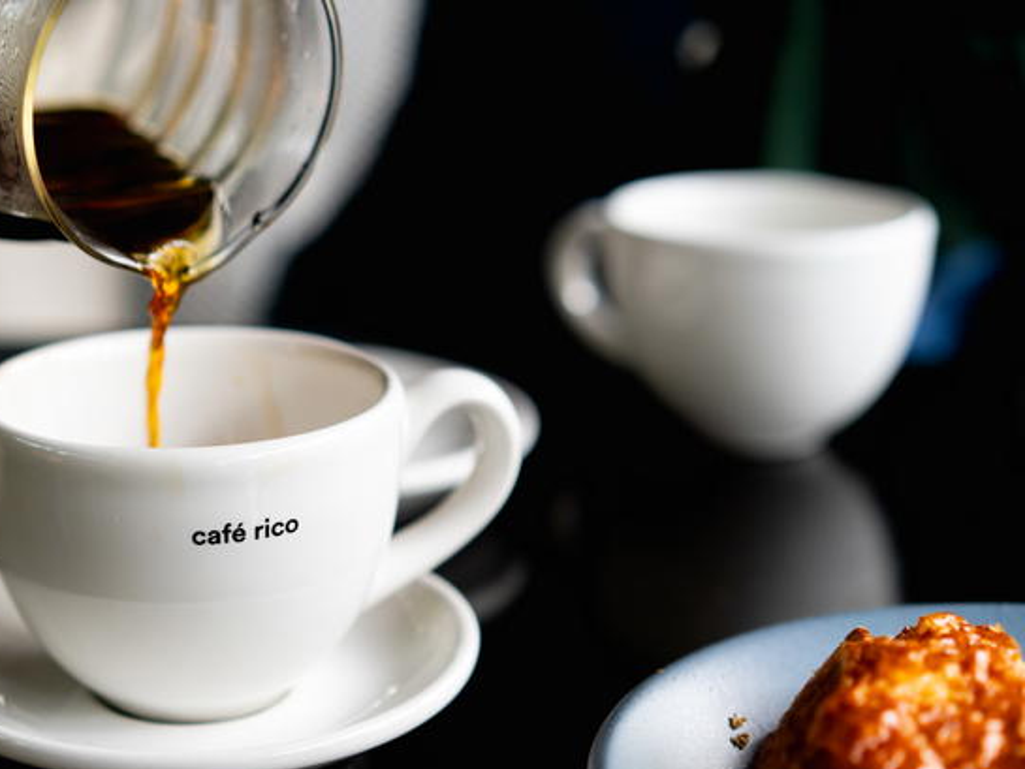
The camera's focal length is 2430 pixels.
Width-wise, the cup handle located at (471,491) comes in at 1.1 inches.
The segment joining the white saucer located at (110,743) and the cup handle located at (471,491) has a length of 4.2 inches.
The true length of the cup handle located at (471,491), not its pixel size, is 2.4 inches.
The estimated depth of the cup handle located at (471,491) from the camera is 23.0 inches.
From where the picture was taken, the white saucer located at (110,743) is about 21.7 inches away.
